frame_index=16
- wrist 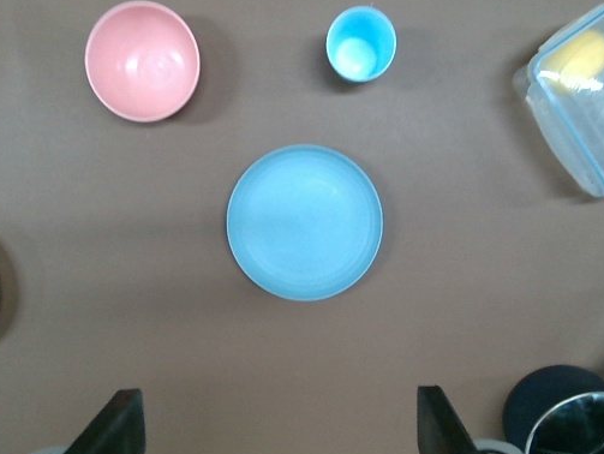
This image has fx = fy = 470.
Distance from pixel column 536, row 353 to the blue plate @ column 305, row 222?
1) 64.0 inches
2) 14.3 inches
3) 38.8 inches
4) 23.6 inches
2
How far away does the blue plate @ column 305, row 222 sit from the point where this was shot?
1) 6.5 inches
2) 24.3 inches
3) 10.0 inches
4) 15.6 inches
2
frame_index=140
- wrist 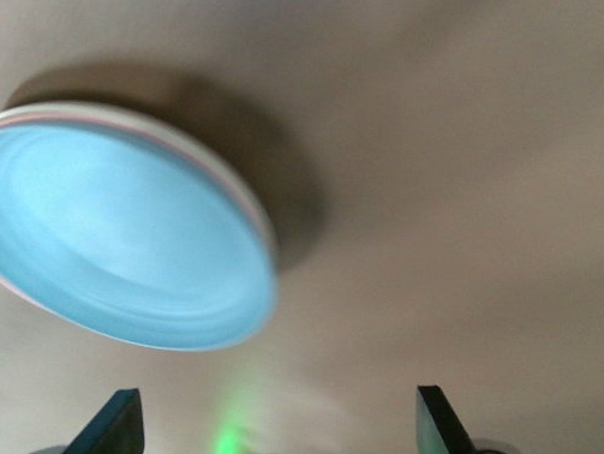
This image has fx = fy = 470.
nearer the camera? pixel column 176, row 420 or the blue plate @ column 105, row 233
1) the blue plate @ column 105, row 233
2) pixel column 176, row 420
1
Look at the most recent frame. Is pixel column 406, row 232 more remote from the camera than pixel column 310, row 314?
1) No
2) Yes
1
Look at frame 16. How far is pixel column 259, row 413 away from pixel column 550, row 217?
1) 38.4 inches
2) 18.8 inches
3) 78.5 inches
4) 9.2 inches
2
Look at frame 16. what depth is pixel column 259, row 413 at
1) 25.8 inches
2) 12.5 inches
1
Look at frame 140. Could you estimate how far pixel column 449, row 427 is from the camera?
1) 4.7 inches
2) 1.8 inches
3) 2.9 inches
1
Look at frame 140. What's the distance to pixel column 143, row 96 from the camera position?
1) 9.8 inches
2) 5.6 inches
1
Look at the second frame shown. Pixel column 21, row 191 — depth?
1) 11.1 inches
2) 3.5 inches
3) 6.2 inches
1
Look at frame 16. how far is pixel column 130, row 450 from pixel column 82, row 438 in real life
1.0 inches
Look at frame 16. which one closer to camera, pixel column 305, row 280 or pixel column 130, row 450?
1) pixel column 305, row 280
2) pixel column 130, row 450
2
